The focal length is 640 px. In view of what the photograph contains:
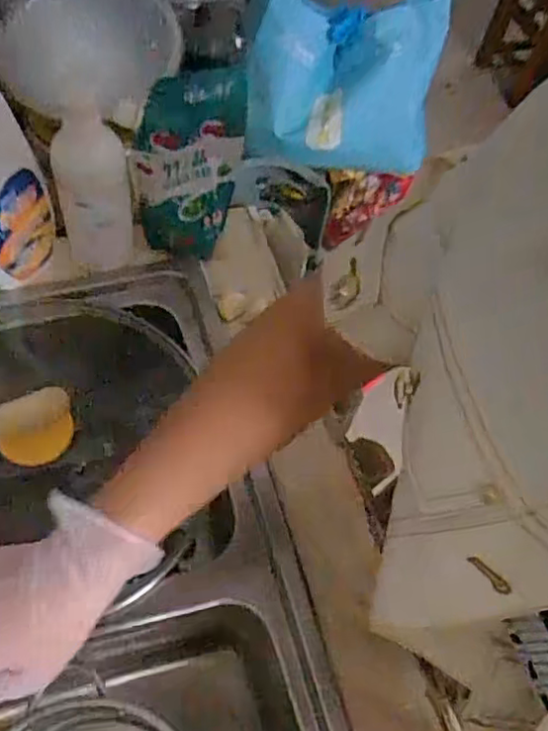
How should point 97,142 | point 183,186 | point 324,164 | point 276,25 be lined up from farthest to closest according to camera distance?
point 324,164 > point 276,25 > point 183,186 > point 97,142

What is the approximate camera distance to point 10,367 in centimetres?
61.9

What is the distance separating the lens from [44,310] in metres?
0.64

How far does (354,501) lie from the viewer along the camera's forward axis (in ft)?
1.90

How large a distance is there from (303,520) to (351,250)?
0.28 meters

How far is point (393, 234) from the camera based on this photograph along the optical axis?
1.152 ft

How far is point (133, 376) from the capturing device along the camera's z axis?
643 millimetres

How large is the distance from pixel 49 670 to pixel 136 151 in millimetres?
437

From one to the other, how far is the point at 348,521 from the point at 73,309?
344mm

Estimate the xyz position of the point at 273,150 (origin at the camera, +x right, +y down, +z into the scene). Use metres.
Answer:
(-0.002, -0.319, 0.970)

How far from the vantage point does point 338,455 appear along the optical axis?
0.58m

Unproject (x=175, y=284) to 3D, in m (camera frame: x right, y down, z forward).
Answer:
(-0.103, -0.084, 0.669)

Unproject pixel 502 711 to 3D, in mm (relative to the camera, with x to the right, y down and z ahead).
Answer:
(125, 190, 353)

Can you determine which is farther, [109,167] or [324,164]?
[324,164]

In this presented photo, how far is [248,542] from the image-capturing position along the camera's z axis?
54.6 cm

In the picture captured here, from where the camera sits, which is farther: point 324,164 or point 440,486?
point 324,164

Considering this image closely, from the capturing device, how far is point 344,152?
3.378ft

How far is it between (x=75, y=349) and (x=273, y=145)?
49.5 centimetres

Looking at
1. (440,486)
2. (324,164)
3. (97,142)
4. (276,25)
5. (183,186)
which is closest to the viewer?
(440,486)

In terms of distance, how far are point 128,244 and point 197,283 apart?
0.08 m

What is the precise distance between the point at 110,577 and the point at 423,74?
3.034ft

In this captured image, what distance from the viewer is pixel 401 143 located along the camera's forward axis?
109.2cm

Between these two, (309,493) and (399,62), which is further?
(399,62)
